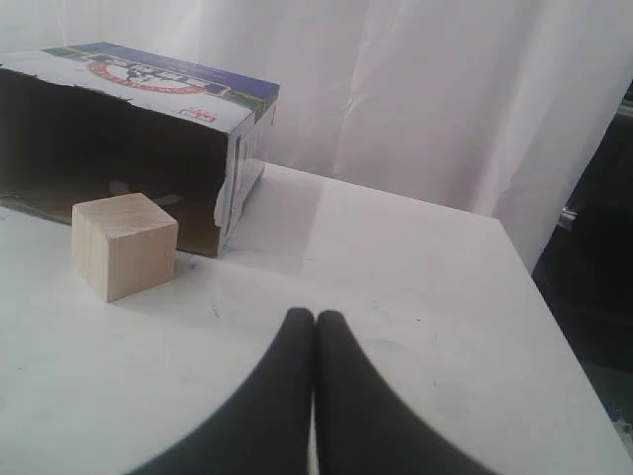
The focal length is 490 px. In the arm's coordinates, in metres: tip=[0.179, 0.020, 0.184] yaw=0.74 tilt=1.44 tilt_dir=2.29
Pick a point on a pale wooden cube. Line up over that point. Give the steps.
Pale wooden cube: at (124, 237)
Spot straight below the gripper: below the picture
Error right in the picture ≈ -0.123 m
Error up in the picture ≈ 0.237 m
Picture right, in the arm's axes = (cos(yaw), sin(yaw)) = (cos(0.74), sin(0.74)) = (0.738, 0.674)
Picture up, in the arm's axes = (-sin(yaw), cos(yaw)) = (-0.674, 0.738)
Move = error right · picture right + error up · picture up = -0.123 · (0.738, 0.674) + 0.237 · (-0.674, 0.738) = (-0.251, 0.092) m
Target = tip + move = (0.179, 0.020) + (-0.251, 0.092) = (-0.072, 0.112) m
Length of the move = √((-0.251)² + 0.092²) = 0.267 m
Lined up before the move (within 0.02 m)? 0.267 ≥ 0.02, so no
